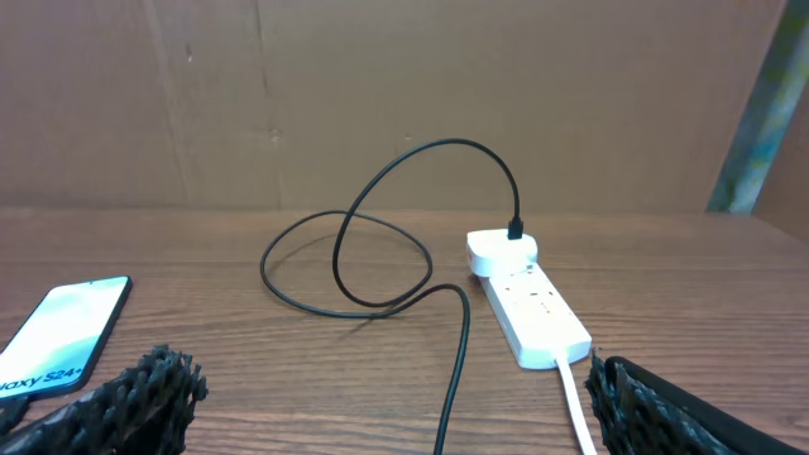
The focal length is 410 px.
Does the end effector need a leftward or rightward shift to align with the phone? left
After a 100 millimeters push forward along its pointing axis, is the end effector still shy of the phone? yes
